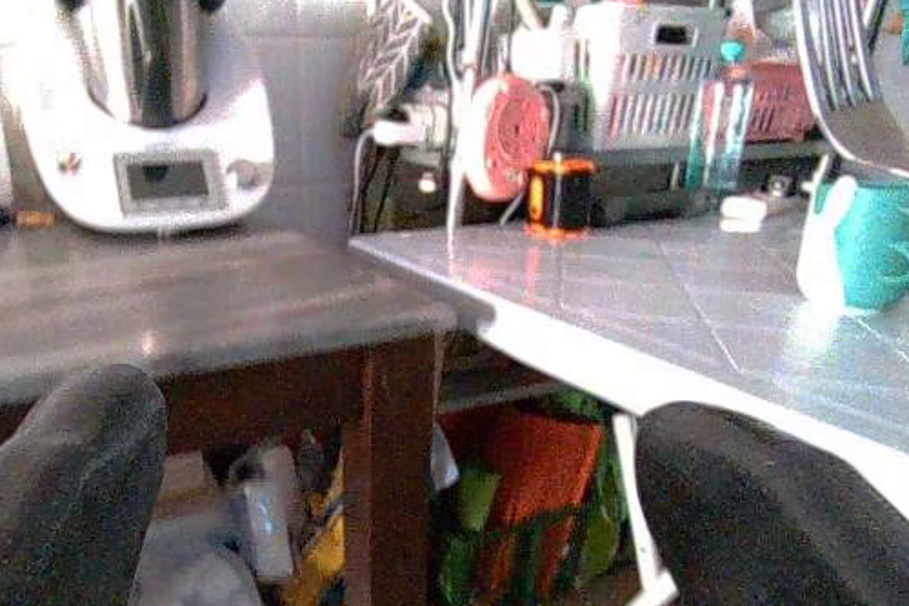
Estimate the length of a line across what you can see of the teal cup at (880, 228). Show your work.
True size ≈ 9.5 cm
Edges: (880, 182), (880, 308)
Size in pixels = 308 - 182 = 126 px
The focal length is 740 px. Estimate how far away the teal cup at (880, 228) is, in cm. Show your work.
Distance = focal length × true size / size in pixels = 740 × 9.5 / 126 = 55.8 cm
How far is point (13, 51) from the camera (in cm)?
97.9
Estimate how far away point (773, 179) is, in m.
1.08
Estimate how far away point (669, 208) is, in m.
0.97
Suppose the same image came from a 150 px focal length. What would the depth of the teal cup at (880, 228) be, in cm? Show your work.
Distance = focal length × true size / size in pixels = 150 × 9.5 / 126 = 11.3 cm
